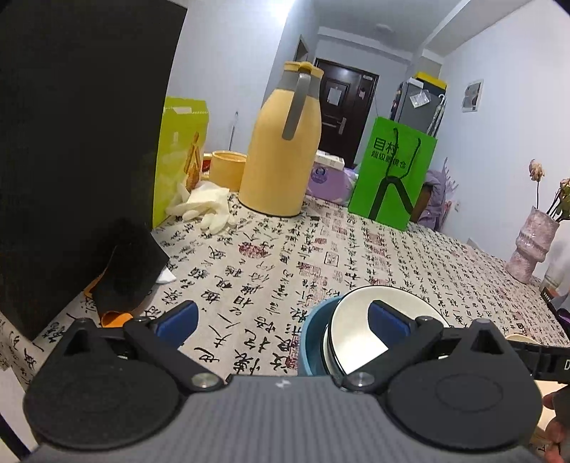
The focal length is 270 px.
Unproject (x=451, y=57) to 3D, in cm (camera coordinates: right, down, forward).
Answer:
(226.0, -242.0, 242.6)

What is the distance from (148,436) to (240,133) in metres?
3.078

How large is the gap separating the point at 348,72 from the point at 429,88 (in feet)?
6.952

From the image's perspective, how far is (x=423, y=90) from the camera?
258.9 cm

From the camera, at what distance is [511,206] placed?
3.845 feet

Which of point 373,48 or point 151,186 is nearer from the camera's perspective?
point 151,186

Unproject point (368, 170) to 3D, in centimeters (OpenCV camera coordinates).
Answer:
(22.4, -17.7, 67.1)

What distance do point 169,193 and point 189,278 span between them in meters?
0.177

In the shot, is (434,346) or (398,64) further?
(398,64)

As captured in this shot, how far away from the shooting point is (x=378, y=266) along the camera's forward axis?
0.474m

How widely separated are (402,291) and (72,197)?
0.322m

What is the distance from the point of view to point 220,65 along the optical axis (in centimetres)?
253.2

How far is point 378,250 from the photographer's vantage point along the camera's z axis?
1.768ft

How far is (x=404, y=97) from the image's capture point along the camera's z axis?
2.703 m

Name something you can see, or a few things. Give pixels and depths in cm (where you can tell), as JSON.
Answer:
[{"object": "worktop", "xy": [285, 249], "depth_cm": 43.5}, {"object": "white bowl", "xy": [356, 331]}, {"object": "blue bowl", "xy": [312, 342], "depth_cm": 18.9}]

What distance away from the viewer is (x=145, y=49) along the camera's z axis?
0.211 m

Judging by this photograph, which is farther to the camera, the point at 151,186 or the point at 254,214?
the point at 254,214

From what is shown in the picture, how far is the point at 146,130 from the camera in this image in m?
0.283
